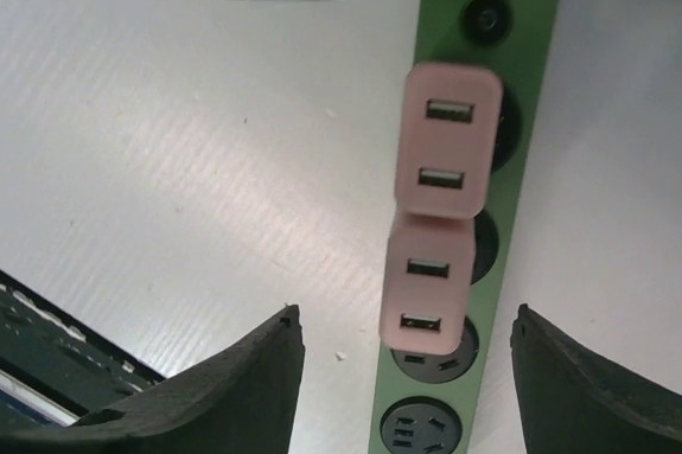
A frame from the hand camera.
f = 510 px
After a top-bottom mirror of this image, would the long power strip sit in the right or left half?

right

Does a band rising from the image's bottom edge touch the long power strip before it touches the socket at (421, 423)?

no

